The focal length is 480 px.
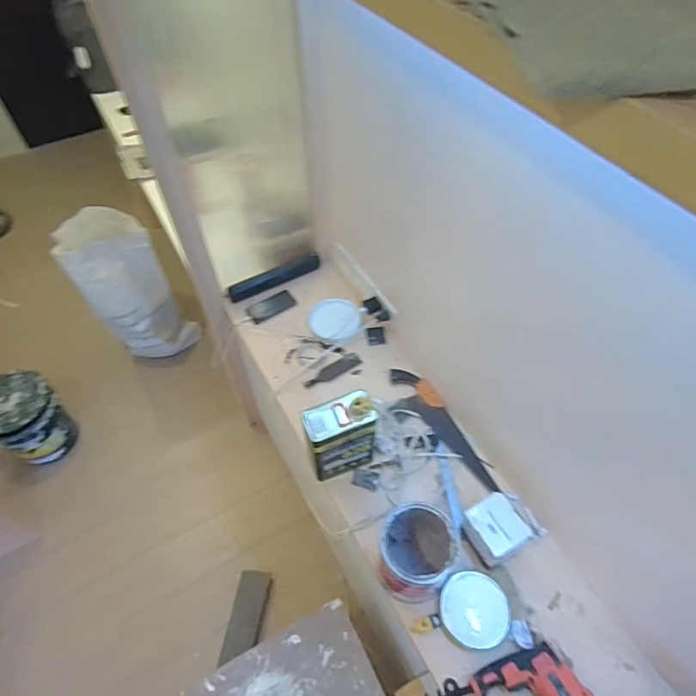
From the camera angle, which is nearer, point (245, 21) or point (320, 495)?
point (245, 21)

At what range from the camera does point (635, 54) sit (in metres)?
0.295

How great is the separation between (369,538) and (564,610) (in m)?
0.469

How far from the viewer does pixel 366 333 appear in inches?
62.29

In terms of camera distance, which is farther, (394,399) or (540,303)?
(394,399)

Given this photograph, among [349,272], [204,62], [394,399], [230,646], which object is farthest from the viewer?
[230,646]

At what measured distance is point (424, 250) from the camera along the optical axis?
1.314 m

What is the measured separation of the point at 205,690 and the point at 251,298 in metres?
1.141

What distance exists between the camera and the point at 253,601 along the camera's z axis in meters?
1.899

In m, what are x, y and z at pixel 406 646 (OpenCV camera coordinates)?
(0.157, 0.798, 1.295)

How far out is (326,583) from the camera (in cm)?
189.5

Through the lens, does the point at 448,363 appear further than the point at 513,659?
Yes

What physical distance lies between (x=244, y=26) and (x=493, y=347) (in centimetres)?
103.0

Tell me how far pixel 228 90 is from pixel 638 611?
5.178 ft

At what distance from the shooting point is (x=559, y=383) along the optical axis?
1.086 meters

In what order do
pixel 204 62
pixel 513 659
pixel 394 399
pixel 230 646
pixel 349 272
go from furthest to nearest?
pixel 230 646 → pixel 349 272 → pixel 394 399 → pixel 204 62 → pixel 513 659

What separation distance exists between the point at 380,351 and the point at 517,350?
475mm

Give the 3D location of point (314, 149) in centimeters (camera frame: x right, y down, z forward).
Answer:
(-9.8, -57.2, 139.8)

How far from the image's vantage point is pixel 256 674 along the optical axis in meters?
1.277

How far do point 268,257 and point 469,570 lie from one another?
1141 millimetres

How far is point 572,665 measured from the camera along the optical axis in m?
1.062

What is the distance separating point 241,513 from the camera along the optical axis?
6.857 feet

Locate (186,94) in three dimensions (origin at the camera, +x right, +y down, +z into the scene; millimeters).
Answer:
(-400, -625, 1196)
